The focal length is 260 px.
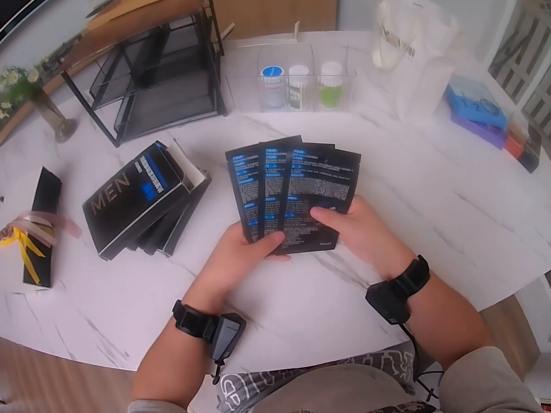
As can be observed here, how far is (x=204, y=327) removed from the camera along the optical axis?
0.315 meters

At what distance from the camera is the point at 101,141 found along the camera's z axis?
604 millimetres

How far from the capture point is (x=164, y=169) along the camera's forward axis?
0.350 metres

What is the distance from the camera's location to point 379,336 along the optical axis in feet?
1.121

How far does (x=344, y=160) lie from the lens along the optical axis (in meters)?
0.325

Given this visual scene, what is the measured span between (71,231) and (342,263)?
60.4 centimetres

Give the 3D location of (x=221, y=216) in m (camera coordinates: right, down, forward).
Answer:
(-0.097, 0.017, 0.458)

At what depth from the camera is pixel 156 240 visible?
391mm

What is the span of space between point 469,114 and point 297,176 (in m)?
0.506

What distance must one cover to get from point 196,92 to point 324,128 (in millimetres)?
296

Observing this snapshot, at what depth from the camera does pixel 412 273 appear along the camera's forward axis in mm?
308

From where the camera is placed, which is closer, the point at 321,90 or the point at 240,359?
the point at 240,359

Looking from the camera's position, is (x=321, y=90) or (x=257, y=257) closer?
(x=257, y=257)

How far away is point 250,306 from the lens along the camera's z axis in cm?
37.9

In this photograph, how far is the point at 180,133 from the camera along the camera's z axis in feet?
1.843

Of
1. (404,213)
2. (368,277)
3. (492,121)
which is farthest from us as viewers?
(492,121)

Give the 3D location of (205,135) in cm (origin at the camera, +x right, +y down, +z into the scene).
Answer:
(-15.5, -15.8, 54.7)

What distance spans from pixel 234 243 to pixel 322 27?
170.1 cm

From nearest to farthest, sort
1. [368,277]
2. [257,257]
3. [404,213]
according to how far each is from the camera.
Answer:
[257,257]
[368,277]
[404,213]

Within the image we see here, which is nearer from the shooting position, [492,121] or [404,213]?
[404,213]

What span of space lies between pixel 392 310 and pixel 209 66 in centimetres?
59.7

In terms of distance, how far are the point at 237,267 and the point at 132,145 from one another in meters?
0.454

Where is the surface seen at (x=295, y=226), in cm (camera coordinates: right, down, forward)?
(2.8, 2.8, 36.2)
